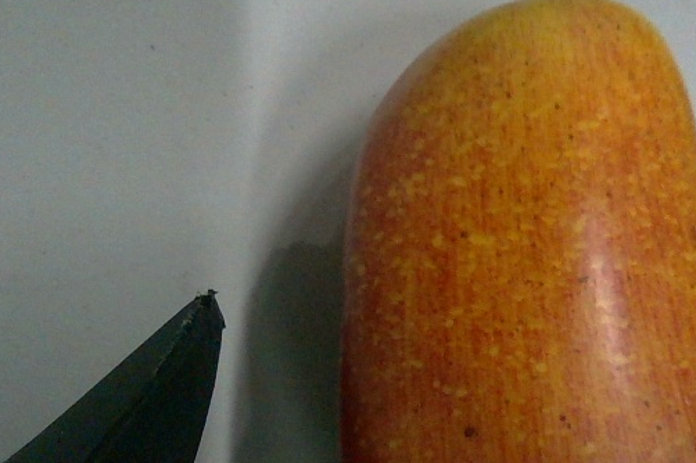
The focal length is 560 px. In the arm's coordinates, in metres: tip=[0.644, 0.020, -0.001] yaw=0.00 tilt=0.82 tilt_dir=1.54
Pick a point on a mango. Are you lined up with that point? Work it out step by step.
Mango: at (558, 347)
Spot straight below the gripper: (445, 318)
Offset right in the image ~ 0.007 m
Offset up in the image ~ -0.005 m
Image right, in the arm's axes = (cos(yaw), sin(yaw)) = (cos(0.00), sin(0.00)) = (1.000, 0.000)
Image up, in the arm's axes = (-sin(yaw), cos(yaw)) = (0.000, 1.000)
Move = offset right * image right + offset up * image up = 0.007 * (1.000, 0.000) + (-0.005) * (0.000, 1.000) = (0.007, -0.005) m
Goal = tip + move = (0.644, 0.020) + (0.007, -0.005) = (0.651, 0.015) m
Length of the move = sqrt(0.007**2 + (-0.005)**2) = 0.009 m
Lined up (within 0.02 m)? 0.009 < 0.02, so yes
